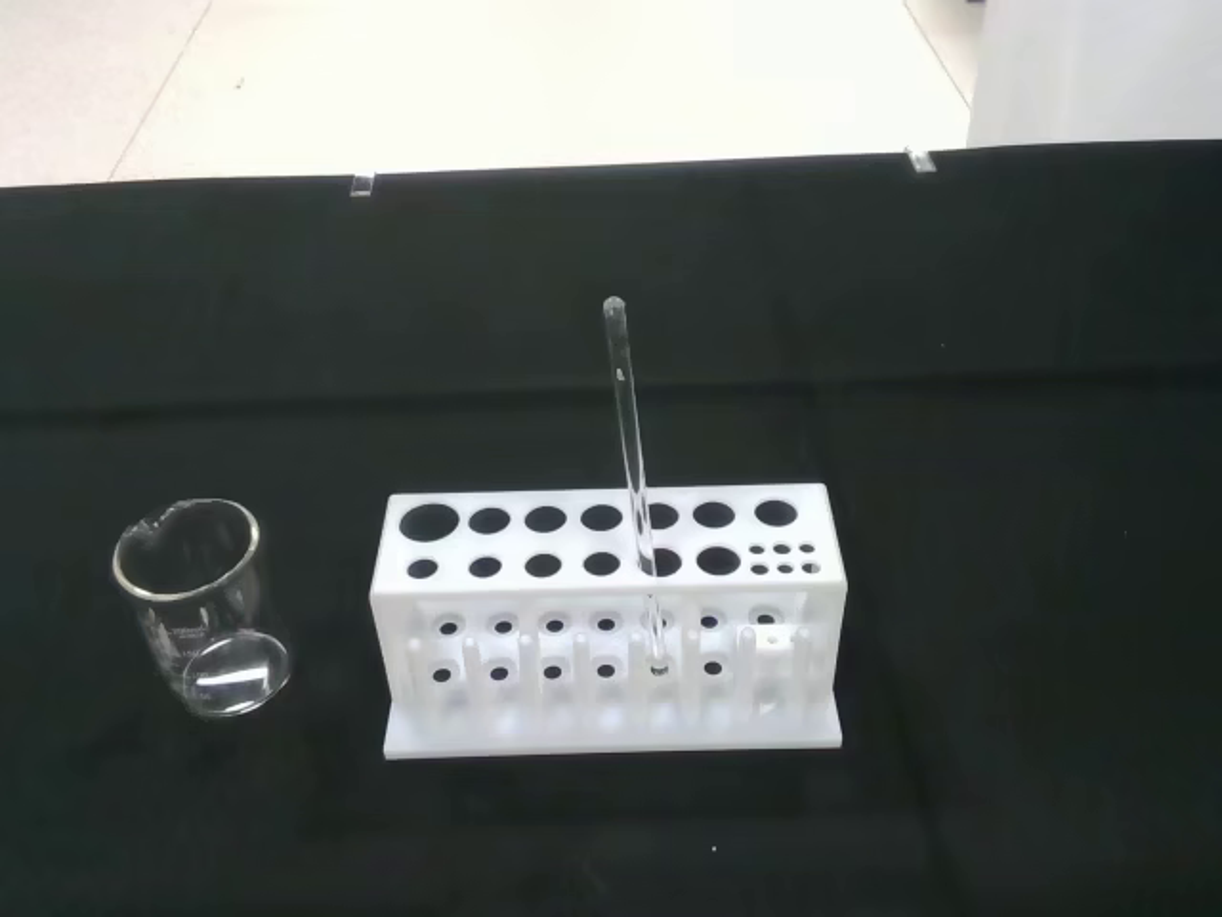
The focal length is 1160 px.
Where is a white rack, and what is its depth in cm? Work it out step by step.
Pixel: (506, 600)
Edge pixels: (377, 627), (841, 614)
Apparent span = √((841 - 377)² + (627 - 614)²) = 464 px
True span ≈ 22.6 cm
Depth = focal length · true span / apparent span = 1160 · 22.6 / 464 = 56.5 cm
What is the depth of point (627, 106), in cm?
242.6
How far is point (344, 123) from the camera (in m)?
2.386
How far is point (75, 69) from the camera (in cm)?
258.8
